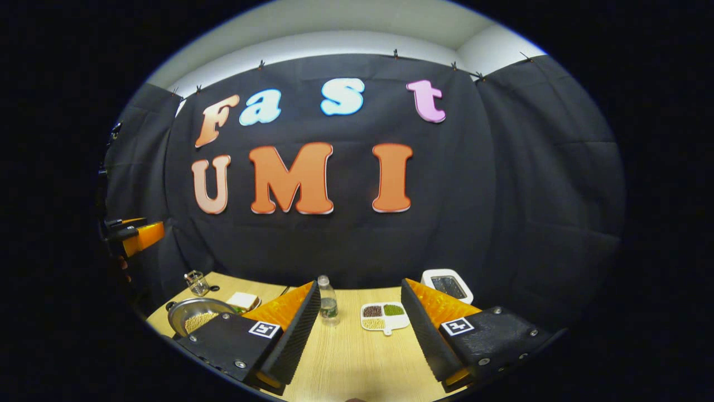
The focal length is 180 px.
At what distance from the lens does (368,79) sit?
20.70 inches

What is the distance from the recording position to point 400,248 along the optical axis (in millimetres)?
694

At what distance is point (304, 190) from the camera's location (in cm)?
64.1

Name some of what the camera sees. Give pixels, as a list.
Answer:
- clear bottle (328,304)
- pot (196,319)

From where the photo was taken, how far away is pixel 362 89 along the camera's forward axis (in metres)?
0.534

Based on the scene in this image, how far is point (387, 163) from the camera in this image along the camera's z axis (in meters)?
0.612

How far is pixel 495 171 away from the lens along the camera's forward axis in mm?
551

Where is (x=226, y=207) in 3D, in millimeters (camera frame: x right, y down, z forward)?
(-552, -55, 660)

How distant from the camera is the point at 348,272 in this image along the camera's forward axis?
0.724 metres

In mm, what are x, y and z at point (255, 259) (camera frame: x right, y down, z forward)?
(-433, 205, 718)

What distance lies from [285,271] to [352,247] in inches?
12.69

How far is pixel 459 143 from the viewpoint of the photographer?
0.564 meters

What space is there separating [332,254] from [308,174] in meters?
0.355

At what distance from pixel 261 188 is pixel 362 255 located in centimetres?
49.4

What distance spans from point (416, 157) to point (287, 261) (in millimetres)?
685
